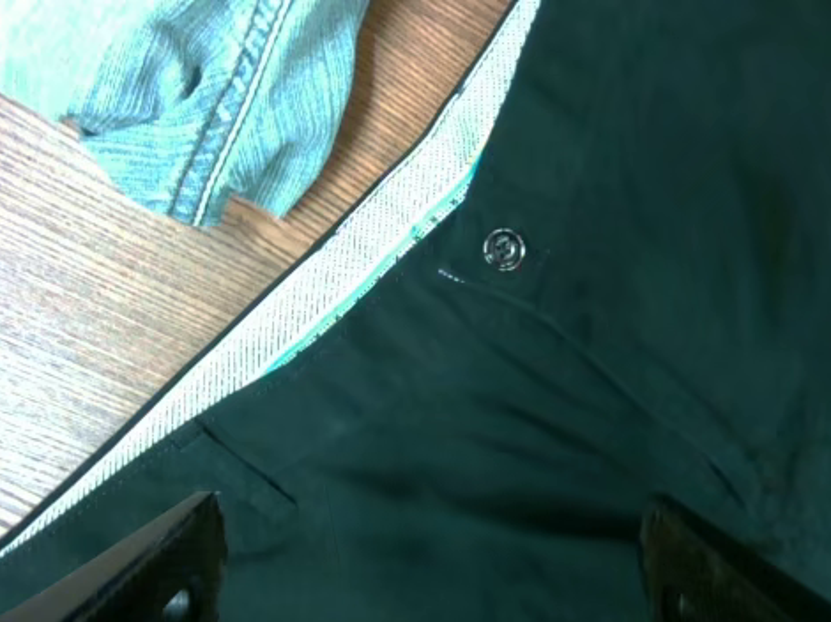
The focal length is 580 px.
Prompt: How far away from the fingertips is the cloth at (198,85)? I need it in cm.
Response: approx. 13.3 centimeters

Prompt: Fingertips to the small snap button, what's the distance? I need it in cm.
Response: approx. 13.2 centimeters

